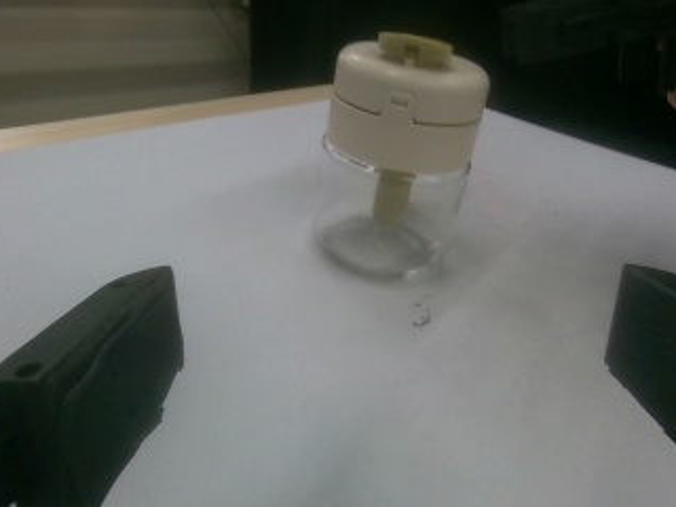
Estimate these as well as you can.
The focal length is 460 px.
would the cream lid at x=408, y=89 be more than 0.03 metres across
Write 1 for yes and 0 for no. 1
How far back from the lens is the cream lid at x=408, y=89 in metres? ~0.205 metres
